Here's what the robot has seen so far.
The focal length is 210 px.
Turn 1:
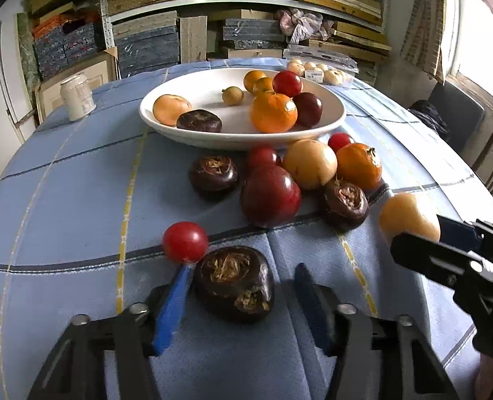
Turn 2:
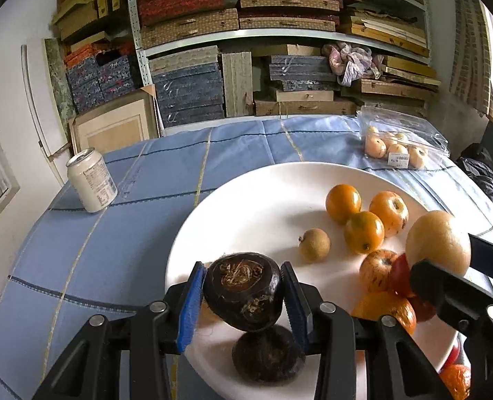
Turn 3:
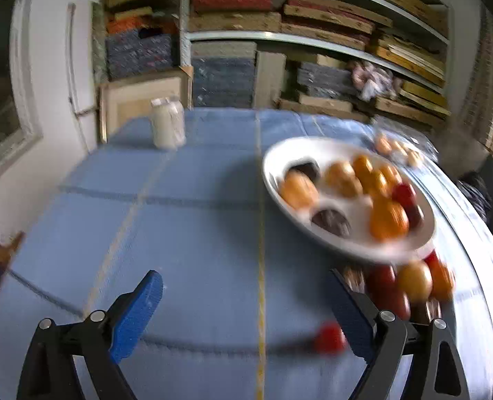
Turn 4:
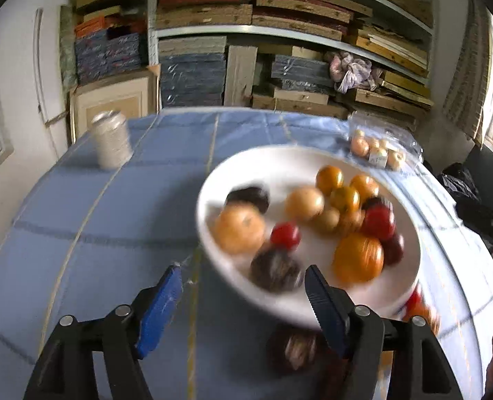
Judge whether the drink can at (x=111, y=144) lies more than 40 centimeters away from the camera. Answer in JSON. {"estimate": false}
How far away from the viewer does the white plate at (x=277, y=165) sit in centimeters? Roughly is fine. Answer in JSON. {"estimate_cm": 30}
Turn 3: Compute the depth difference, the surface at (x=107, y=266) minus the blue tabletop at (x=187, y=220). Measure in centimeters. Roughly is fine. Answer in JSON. {"estimate_cm": -6}
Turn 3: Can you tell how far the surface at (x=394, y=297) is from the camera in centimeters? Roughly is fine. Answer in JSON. {"estimate_cm": 13}
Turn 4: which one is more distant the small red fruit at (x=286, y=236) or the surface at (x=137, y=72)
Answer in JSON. {"estimate": "surface at (x=137, y=72)"}
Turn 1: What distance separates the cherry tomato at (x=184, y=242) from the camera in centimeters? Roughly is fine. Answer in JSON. {"estimate_cm": 11}
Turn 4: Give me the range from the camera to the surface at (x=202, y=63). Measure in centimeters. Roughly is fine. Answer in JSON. {"estimate_cm": 103}
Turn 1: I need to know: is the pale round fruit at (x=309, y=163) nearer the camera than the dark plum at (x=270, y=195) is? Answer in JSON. {"estimate": false}
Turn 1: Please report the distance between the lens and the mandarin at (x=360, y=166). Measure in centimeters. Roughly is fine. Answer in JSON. {"estimate_cm": 16}
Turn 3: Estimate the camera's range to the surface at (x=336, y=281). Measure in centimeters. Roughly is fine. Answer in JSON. {"estimate_cm": 9}
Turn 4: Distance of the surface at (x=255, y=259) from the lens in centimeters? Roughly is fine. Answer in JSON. {"estimate_cm": 17}
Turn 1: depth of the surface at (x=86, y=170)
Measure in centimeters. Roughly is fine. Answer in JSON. {"estimate_cm": 19}
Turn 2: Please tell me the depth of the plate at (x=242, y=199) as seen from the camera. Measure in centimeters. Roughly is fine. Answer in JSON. {"estimate_cm": 22}
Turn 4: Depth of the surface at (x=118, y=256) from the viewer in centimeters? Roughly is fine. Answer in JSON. {"estimate_cm": 19}
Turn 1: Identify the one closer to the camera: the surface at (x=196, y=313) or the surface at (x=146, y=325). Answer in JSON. {"estimate": "surface at (x=146, y=325)"}
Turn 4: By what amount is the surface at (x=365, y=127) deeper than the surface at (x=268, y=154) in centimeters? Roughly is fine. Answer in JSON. {"estimate_cm": 11}
